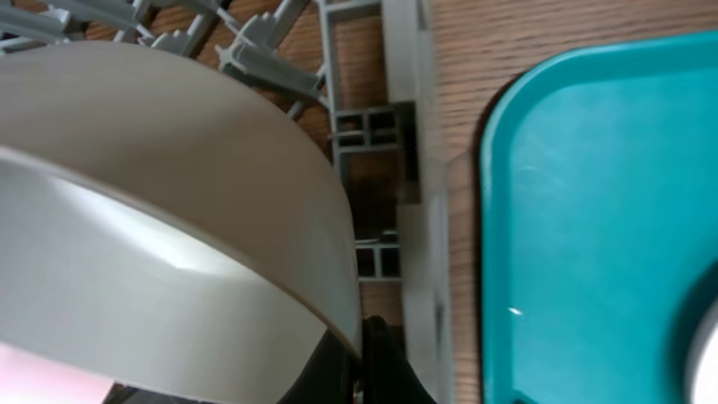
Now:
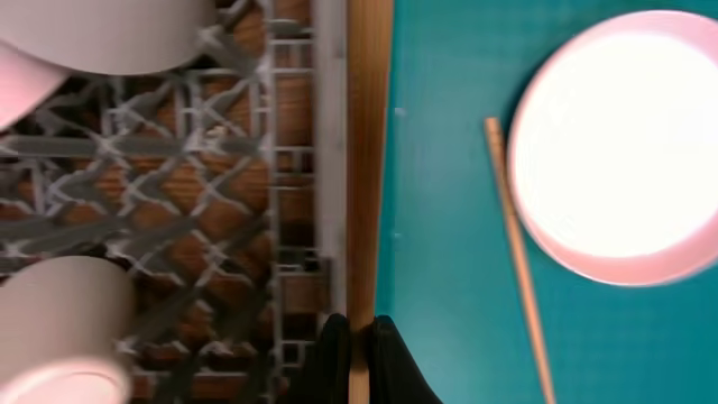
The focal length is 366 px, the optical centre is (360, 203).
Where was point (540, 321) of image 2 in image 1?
out of view
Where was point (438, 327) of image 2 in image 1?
out of view
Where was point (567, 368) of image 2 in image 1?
out of view
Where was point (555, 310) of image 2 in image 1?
out of view
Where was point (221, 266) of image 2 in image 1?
out of view
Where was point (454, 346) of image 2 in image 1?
out of view
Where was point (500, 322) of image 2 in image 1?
out of view
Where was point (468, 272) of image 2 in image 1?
out of view
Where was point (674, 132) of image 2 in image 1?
out of view
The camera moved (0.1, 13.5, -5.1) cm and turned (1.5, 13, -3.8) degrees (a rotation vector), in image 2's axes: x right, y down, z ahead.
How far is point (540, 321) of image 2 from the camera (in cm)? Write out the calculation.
Match in image 1: out of view, so can't triangulate
Depth ~ 28.7 cm
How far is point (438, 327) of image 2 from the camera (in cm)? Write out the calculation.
Match in image 1: out of view, so can't triangulate
Depth ~ 28.8 cm
